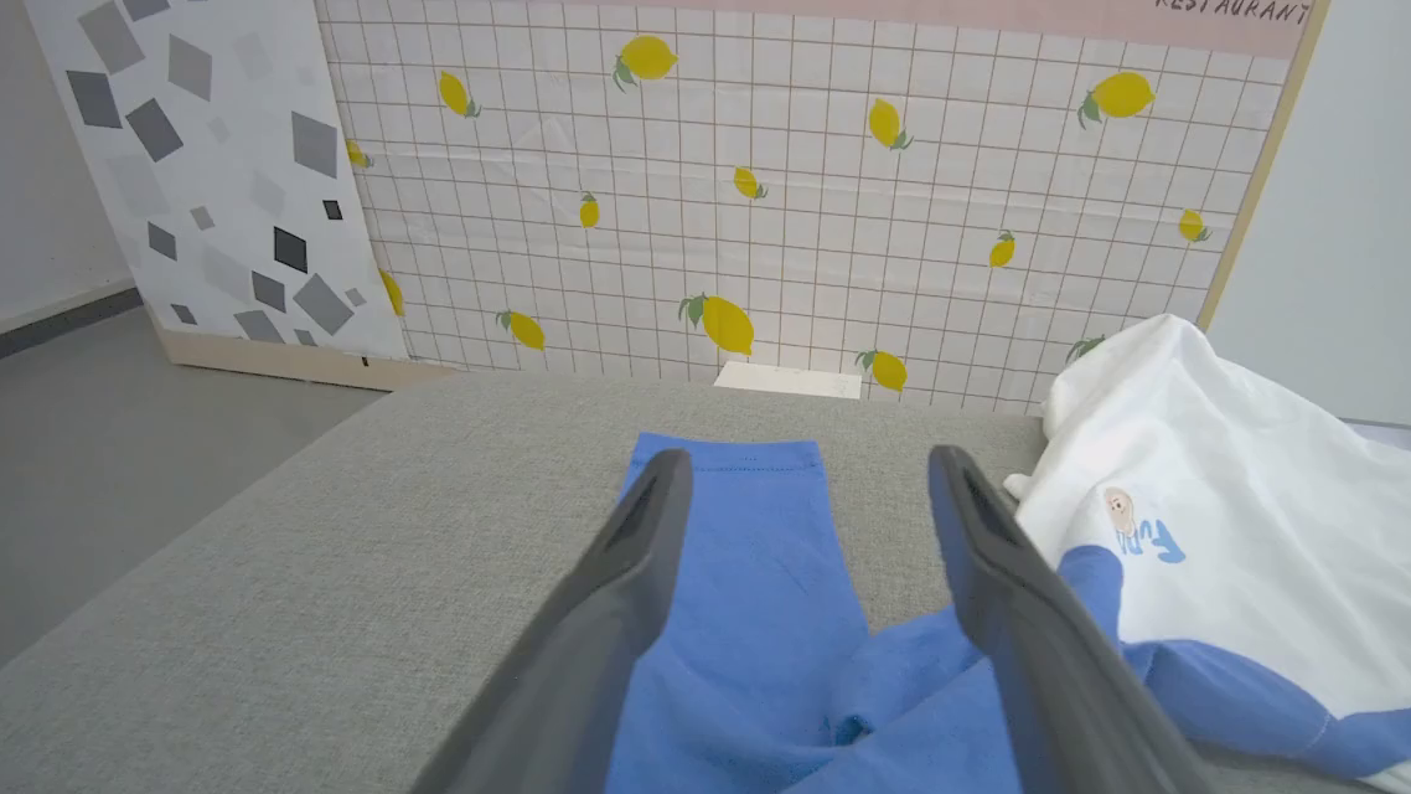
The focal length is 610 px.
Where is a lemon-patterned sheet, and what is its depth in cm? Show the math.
Pixel: (895, 202)
Endpoints: (366, 206), (1240, 206)
Size in the image = 1240 - 366 = 874 px
Real size ≈ 125.5 cm
Distance = focal length · real size / size in the image = 610 · 125.5 / 874 = 87.6 cm
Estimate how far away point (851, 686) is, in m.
0.218
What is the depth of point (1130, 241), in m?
0.811
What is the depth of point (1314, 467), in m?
0.334
